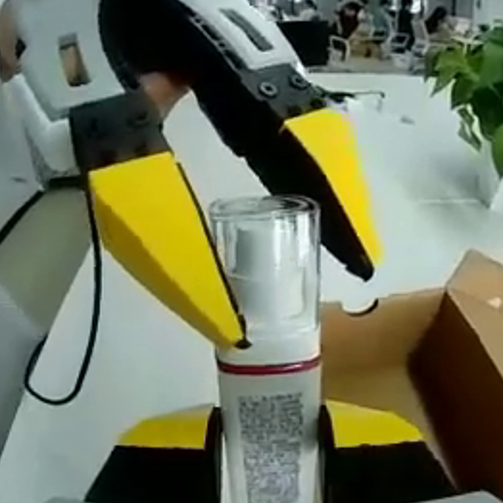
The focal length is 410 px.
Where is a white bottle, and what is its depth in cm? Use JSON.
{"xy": [267, 237], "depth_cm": 9.1}
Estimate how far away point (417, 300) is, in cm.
29.8
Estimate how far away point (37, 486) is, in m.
0.233
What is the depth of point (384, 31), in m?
5.529
